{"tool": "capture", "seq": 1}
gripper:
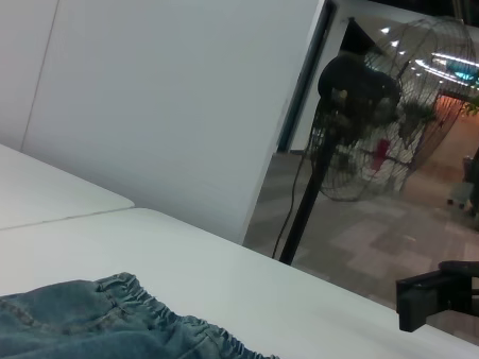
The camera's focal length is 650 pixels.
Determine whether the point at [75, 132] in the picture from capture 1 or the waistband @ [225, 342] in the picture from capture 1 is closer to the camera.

Closer: the waistband @ [225, 342] in the picture from capture 1

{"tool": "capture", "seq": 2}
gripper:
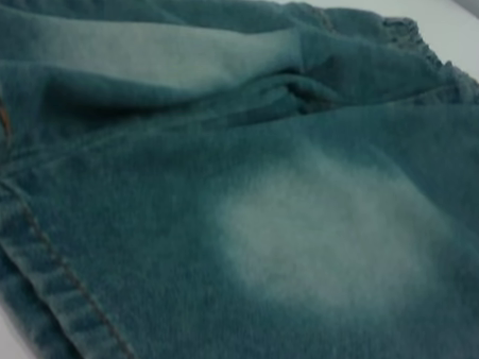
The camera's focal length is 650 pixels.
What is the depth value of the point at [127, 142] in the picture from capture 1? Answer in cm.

It's 97.0 centimetres away.

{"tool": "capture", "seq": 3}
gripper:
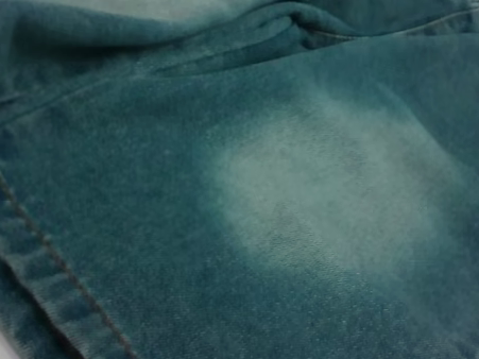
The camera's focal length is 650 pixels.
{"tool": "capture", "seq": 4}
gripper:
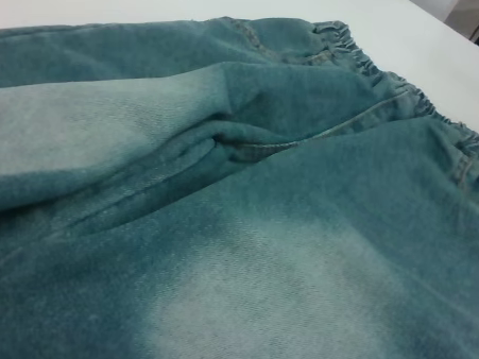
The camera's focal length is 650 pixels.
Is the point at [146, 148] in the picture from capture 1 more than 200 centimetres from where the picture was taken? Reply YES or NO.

NO

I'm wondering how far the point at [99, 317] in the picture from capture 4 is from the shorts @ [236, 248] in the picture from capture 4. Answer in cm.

8.7 centimetres or so.

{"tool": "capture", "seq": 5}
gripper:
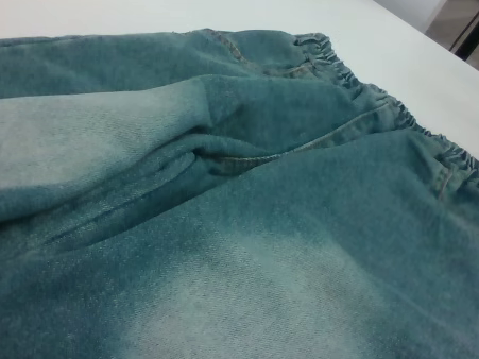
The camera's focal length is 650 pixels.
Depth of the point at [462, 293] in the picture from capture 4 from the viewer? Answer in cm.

Somewhere near 37.9 centimetres.

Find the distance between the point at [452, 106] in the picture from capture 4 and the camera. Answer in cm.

It's about 63.4 centimetres away.

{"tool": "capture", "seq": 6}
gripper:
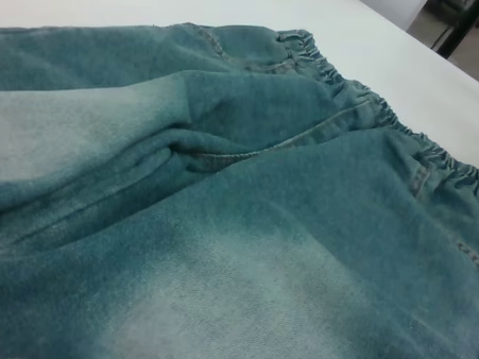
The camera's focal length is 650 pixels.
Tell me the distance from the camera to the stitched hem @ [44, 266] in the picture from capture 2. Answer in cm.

The depth is 23.1 centimetres.

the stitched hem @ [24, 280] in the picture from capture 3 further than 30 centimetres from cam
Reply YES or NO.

NO

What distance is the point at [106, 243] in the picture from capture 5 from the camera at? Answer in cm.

Its depth is about 27.3 centimetres.

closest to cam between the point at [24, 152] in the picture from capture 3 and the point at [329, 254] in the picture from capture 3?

The point at [24, 152] in the picture from capture 3 is closest.

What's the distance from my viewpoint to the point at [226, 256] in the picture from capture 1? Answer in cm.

78.4 centimetres or so.

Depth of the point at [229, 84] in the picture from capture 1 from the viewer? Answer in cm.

I'd estimate 92.0 centimetres.

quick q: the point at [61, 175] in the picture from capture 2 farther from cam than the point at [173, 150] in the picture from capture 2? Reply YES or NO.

NO

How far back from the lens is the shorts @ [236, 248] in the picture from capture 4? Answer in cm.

Maybe 31.3 centimetres.

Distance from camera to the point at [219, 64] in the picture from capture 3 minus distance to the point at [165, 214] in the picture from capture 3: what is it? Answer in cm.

7.9 centimetres more distance.

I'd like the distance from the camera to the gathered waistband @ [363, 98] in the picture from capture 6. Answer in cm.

That's 51.9 centimetres.

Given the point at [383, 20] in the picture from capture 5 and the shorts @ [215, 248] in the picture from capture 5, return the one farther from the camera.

The point at [383, 20] in the picture from capture 5 is more distant.

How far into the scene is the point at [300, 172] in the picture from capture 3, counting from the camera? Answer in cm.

Its depth is about 30.1 centimetres.

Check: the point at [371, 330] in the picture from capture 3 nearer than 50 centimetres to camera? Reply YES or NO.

YES

